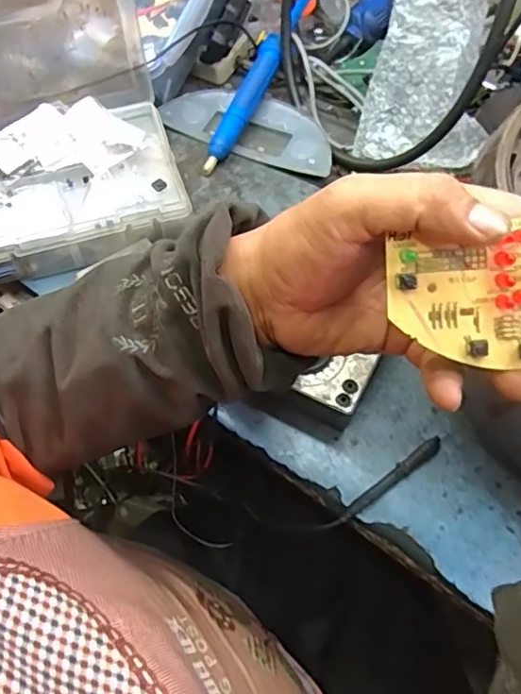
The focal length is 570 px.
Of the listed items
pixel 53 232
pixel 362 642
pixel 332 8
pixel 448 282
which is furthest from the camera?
pixel 332 8

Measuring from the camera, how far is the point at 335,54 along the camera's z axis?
69.6cm

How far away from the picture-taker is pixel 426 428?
0.477 metres

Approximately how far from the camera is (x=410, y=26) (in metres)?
0.549

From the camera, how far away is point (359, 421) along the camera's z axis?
0.479 metres

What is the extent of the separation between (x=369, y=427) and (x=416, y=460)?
41 millimetres

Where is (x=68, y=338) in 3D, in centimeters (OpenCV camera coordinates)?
(-11.7, -0.6, 33.4)

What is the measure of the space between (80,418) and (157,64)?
0.437 metres

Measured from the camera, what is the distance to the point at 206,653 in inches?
13.78

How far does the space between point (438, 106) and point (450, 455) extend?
12.93 inches

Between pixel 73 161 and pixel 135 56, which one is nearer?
pixel 73 161

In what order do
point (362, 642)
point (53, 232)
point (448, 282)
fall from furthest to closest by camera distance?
1. point (362, 642)
2. point (53, 232)
3. point (448, 282)

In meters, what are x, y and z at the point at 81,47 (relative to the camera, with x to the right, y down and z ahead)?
(-0.191, -0.321, 0.561)

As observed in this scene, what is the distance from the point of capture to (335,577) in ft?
1.731

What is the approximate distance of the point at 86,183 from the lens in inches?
20.86

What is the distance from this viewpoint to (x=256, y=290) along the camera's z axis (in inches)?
11.15

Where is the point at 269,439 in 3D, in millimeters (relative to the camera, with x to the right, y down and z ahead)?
(4, 70, 467)

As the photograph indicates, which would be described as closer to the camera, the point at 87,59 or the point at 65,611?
the point at 65,611

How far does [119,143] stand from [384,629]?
49.9 centimetres

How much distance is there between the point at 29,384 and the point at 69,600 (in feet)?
0.414

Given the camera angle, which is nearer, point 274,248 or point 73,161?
point 274,248

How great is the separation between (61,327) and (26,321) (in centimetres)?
3.2

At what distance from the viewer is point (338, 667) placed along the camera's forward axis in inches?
21.82
